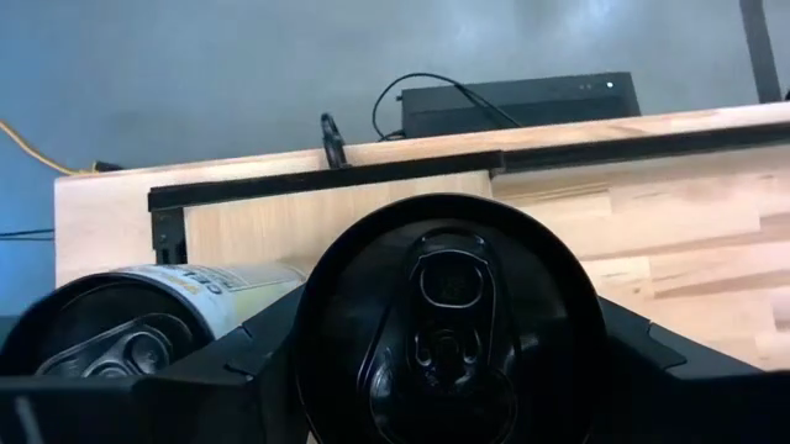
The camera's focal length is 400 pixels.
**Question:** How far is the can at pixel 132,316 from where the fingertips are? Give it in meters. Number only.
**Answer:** 0.076

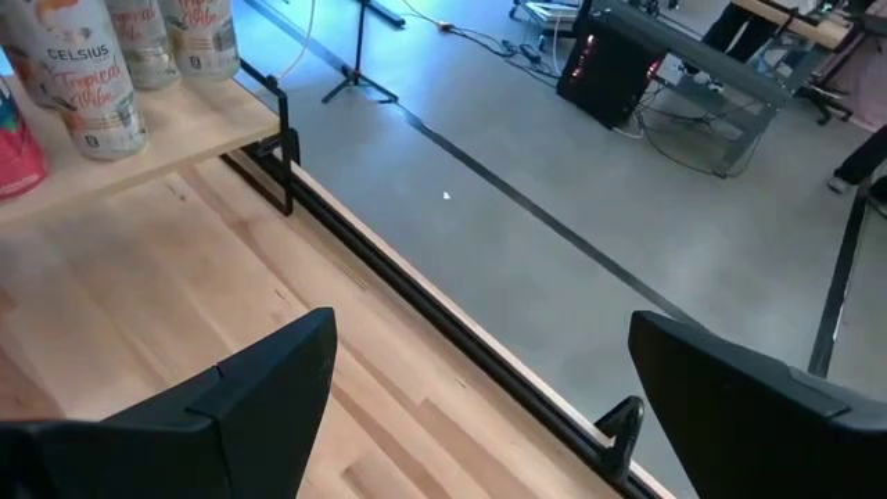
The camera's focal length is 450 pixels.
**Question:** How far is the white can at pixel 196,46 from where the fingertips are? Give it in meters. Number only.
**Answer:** 0.430

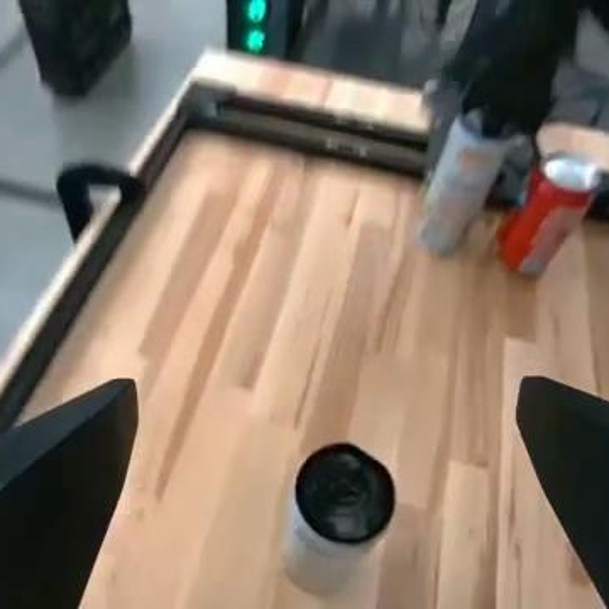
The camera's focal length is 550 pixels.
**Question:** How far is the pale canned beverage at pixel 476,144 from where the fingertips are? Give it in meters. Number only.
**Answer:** 0.448

